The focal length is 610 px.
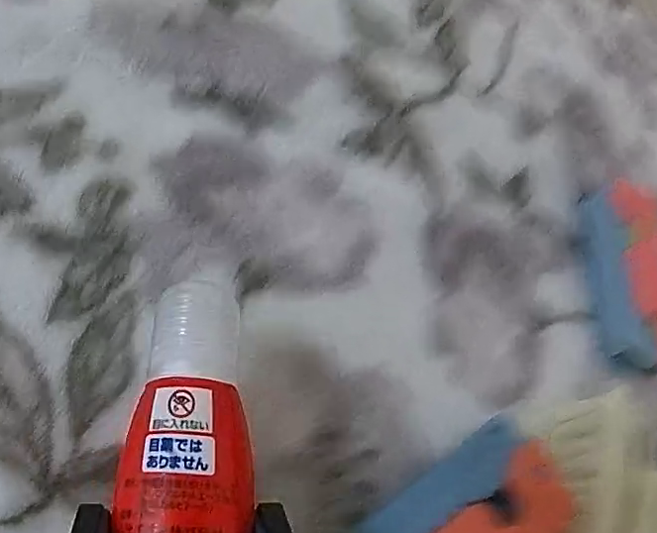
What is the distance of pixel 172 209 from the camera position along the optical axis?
164mm

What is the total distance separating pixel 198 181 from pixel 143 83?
3.9cm

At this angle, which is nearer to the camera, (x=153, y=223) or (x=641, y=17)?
(x=153, y=223)

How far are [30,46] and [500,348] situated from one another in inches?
6.93

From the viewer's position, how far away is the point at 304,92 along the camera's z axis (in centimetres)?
19.7

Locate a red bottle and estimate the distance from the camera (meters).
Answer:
(179, 509), 0.099 meters

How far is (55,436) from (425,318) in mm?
110

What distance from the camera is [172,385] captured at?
0.113 m

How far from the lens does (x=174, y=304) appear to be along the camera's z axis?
0.127 m

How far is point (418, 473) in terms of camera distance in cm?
16.2

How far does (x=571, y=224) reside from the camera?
0.731 feet

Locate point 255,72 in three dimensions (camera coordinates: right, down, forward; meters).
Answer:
(-0.021, -0.064, 0.193)

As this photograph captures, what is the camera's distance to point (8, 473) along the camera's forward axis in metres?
0.121

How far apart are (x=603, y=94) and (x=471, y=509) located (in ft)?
0.720

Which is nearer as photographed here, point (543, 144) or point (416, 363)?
point (416, 363)

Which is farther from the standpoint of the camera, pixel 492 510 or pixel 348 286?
pixel 348 286

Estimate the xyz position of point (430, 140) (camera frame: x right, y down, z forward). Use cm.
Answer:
(3.7, -4.4, 20.9)

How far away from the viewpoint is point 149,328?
0.487 feet
